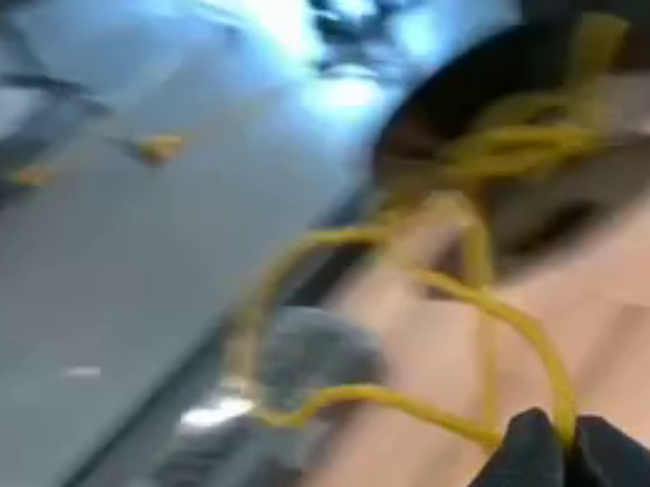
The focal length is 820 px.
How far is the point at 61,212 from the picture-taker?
3031mm

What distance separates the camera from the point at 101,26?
4456 millimetres

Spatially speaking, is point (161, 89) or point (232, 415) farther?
point (161, 89)

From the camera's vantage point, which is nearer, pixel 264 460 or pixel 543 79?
pixel 543 79

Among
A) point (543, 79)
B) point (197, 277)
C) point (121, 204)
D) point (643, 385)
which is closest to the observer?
point (543, 79)

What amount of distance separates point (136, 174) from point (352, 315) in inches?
103.30

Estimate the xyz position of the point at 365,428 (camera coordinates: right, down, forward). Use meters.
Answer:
(0.024, 0.106, 0.462)

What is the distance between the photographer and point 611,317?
457 mm

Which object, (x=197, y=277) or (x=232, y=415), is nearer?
(x=232, y=415)

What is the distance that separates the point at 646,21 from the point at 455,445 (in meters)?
0.298

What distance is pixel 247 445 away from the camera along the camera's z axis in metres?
0.440

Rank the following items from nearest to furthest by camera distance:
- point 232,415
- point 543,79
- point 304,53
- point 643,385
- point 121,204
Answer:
point 543,79, point 643,385, point 232,415, point 121,204, point 304,53

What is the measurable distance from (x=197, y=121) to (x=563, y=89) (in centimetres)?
315.2

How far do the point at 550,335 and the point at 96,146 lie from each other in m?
3.135

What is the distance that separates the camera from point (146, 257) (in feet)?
8.454

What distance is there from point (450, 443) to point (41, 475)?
171.7 cm

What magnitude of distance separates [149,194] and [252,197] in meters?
0.444

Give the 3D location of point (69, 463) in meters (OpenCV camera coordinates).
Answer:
(-0.575, 0.506, 1.941)

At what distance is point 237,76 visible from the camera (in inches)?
138.17

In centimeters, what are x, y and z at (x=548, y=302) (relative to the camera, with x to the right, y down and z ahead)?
(13.8, 3.6, 48.6)

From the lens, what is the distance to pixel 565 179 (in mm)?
185

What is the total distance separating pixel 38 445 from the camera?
203.4 cm

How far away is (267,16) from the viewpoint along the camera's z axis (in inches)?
152.95
